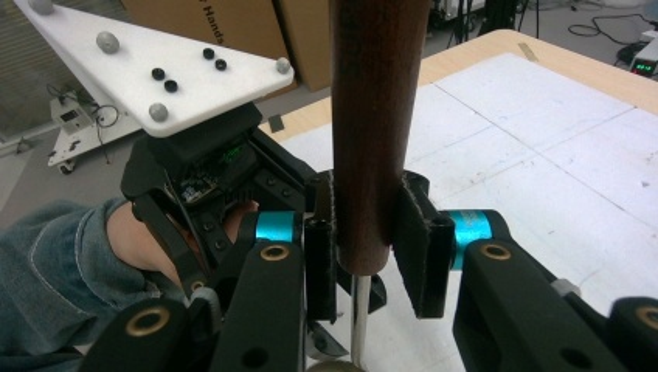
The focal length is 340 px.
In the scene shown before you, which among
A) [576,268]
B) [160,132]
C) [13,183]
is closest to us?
[160,132]

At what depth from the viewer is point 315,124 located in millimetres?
505

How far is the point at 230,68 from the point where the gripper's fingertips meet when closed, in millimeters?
77

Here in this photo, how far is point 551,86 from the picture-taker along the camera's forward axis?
1.391 ft

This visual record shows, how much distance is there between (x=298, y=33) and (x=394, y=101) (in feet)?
5.80

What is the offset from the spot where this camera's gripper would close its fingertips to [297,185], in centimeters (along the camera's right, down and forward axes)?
(-2.7, -0.6, 7.3)

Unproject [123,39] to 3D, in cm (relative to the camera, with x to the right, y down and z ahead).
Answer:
(-7.8, -5.5, 12.7)

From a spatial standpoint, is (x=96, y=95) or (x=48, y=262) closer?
(x=48, y=262)

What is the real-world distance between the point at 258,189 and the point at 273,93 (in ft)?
6.09

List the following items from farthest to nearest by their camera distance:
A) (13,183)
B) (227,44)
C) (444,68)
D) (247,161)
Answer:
(13,183) → (227,44) → (444,68) → (247,161)

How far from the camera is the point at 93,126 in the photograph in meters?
1.99

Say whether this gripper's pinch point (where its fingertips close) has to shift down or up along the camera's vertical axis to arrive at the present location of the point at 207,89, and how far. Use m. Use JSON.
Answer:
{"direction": "up", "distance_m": 0.044}

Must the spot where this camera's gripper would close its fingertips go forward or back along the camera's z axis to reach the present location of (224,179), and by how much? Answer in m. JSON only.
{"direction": "forward", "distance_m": 0.054}

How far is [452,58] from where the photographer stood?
0.56m

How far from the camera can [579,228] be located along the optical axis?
281mm

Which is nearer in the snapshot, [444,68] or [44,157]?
[444,68]

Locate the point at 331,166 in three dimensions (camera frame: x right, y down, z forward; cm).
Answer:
(0.2, -2.2, 40.7)

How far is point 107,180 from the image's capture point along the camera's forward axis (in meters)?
1.71

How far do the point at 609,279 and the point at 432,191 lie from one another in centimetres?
15.5

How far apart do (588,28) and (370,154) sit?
7.706 feet

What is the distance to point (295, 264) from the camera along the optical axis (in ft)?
0.20

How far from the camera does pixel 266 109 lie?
1.86 metres

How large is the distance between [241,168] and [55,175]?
223.8 centimetres

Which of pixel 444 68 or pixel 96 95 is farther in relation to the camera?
pixel 96 95

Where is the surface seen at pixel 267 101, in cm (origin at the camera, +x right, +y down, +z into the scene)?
(-34.9, -47.4, 190.9)

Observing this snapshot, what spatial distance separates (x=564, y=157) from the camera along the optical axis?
338 mm

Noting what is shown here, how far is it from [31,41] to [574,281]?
2.75 metres
